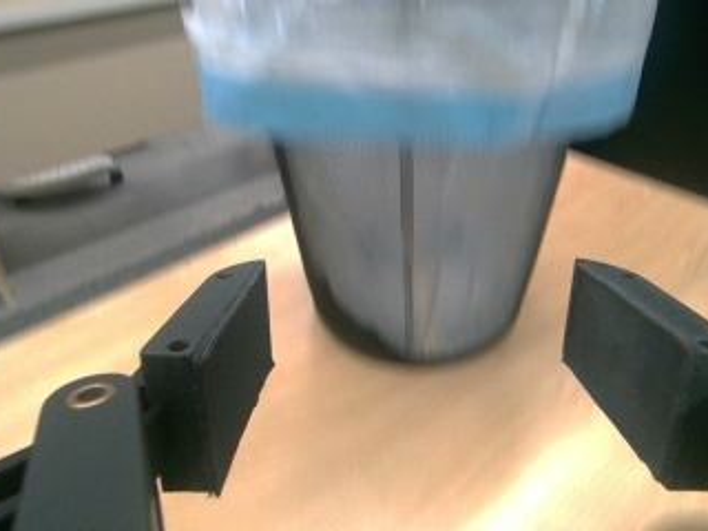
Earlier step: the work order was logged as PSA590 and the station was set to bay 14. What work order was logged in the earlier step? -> PSA590
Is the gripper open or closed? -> Open
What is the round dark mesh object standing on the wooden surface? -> A wire mesh trash bin
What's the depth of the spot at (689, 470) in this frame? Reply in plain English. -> Its depth is about 7.2cm.
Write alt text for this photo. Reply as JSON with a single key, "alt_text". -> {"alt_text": "A dark mesh bin with a clear liner and a blue band around its top, standing on a wooden surface between two black gripper jaws."}
